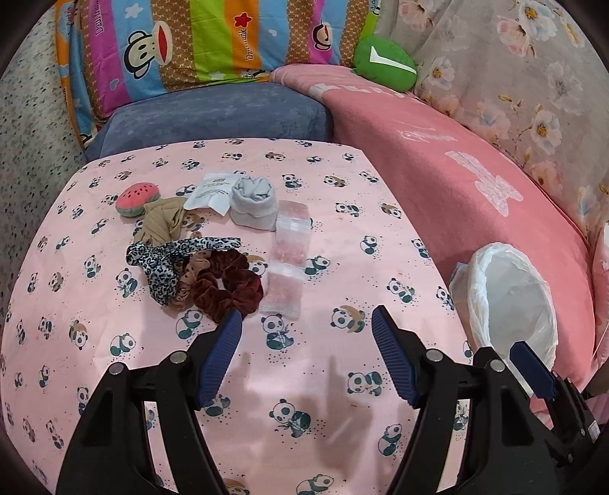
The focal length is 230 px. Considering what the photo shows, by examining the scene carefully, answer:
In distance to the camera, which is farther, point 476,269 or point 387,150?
point 387,150

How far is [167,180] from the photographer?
12.48 inches

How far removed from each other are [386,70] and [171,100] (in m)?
0.99

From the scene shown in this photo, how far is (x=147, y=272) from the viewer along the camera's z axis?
175mm

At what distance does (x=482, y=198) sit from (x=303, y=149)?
381 millimetres

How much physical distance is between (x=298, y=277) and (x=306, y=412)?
0.453 ft

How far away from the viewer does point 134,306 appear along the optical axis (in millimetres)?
192

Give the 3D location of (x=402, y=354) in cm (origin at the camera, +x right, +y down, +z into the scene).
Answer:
(3.8, 4.1, 7.9)

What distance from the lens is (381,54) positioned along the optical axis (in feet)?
2.77

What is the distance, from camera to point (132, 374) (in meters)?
0.06

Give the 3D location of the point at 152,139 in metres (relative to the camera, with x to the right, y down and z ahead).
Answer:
(-0.376, -0.265, 0.442)

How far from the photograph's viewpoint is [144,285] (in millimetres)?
208

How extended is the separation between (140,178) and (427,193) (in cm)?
57.5

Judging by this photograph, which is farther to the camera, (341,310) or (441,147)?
(441,147)

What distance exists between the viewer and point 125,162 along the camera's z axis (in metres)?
0.35

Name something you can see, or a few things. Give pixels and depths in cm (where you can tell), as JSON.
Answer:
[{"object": "pink panda-print table", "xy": [343, 381], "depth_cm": 18.5}, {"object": "white paper wrapper", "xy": [211, 192], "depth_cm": 26.1}, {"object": "striped pillow", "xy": [213, 42]}, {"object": "clear plastic packet strip", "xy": [287, 259]}, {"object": "tan cloth", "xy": [164, 225], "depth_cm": 22.0}, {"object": "blue cushion", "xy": [213, 110], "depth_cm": 54.5}]

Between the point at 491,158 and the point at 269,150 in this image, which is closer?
the point at 269,150

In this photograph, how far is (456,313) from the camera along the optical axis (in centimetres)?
24.4
